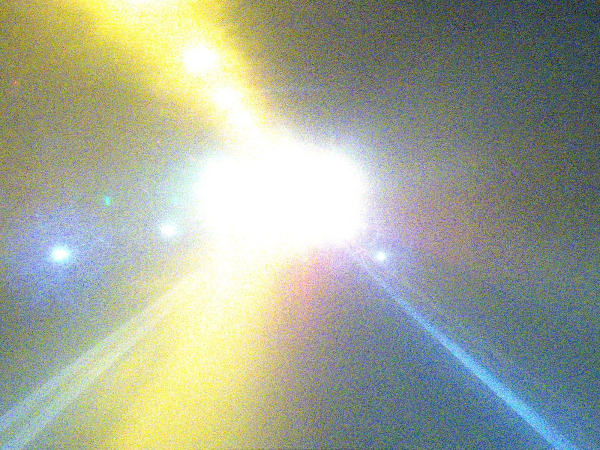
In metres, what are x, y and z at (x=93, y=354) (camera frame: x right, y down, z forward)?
(-1.98, 1.24, 12.32)

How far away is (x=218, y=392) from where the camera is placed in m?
10.3

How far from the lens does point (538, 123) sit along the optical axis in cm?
1862

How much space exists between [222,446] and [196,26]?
17.9m

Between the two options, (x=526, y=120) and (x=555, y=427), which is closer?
(x=555, y=427)

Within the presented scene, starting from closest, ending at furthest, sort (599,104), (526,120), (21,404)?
1. (21,404)
2. (599,104)
3. (526,120)

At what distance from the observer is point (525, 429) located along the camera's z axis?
8.64 m

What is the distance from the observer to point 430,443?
808 centimetres

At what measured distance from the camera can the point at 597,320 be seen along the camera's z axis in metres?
14.0

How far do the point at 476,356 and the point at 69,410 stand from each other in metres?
4.73

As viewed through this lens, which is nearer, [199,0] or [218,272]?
[199,0]

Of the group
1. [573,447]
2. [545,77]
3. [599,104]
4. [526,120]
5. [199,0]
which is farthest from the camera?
[199,0]

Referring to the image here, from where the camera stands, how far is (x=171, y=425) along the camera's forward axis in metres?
8.62

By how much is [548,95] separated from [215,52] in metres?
14.3

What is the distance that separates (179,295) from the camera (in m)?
20.5

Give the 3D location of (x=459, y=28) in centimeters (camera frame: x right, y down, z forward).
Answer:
(286, -350, 2305)

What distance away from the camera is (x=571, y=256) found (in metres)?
16.1

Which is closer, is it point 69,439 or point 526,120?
point 69,439

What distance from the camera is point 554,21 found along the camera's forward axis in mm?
16085

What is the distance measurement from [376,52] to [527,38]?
13.1m

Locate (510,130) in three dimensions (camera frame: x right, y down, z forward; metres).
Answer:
(3.45, -1.54, 21.05)

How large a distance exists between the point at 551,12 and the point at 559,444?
9.15m

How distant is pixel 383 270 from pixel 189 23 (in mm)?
6543
